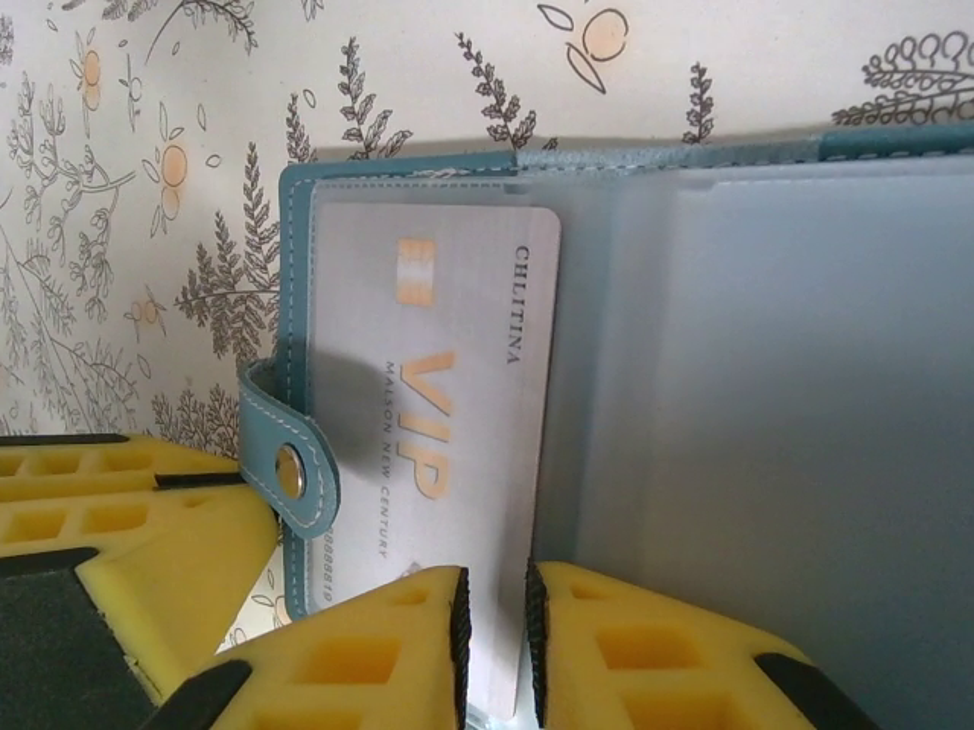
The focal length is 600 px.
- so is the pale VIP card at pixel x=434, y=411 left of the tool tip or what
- Yes
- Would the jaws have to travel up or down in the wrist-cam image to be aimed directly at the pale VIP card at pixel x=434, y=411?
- Up
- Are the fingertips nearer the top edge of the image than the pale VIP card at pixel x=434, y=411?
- No
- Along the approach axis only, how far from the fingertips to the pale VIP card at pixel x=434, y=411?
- 0.021 m
